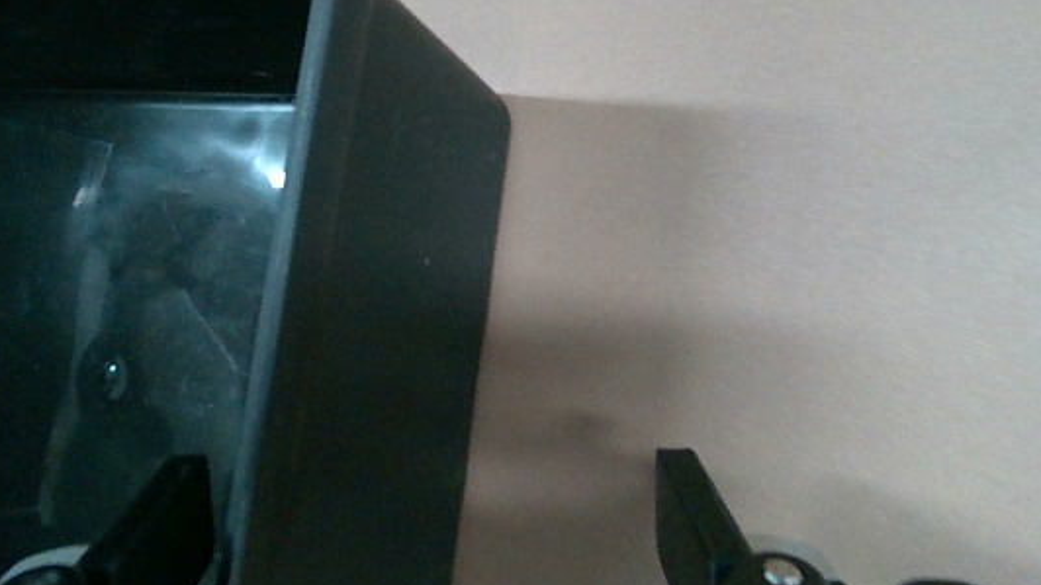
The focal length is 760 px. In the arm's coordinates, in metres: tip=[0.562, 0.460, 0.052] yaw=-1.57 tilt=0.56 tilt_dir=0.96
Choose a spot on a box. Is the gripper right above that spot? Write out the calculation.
Box: pixel (374, 366)
Going straight down, the gripper lands at: (434, 466)
Error right in the picture: about -0.005 m
Error up in the picture: about 0.022 m
Picture right, in the arm's axes = (cos(yaw), sin(yaw)) = (cos(-1.57), sin(-1.57)) = (0.001, -1.000)
Picture up, in the arm's axes = (-sin(yaw), cos(yaw)) = (1.000, 0.001)
Move = error right * picture right + error up * picture up = -0.005 * (0.001, -1.000) + 0.022 * (1.000, 0.001) = (0.022, 0.005) m
New position = tip + move = (0.562, 0.460) + (0.022, 0.005) = (0.584, 0.465) m
Distance to move = sqrt(0.022^2 + 0.005^2) = 0.023 m
Lined up (within 0.02 m)? 0.023 >= 0.02, so no
